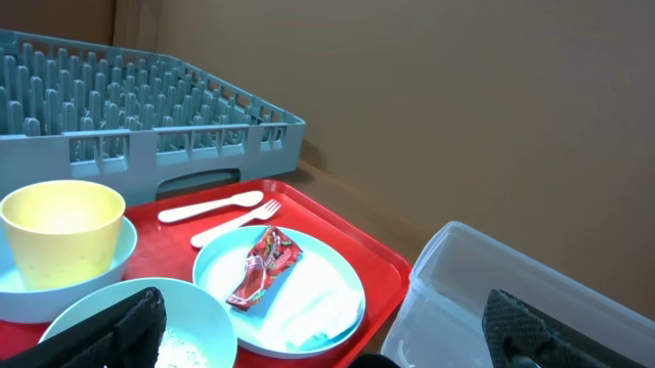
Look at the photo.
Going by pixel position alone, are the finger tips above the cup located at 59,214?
no
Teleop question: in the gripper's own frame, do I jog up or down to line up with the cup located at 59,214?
down
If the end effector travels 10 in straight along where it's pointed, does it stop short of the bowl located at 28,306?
no
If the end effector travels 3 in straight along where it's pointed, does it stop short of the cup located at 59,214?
yes
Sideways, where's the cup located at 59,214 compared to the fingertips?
left: 22.0 cm
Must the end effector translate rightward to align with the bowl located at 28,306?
no
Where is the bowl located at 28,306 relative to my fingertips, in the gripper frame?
left: 20.9 cm, down: 10.4 cm and forward: 10.1 cm
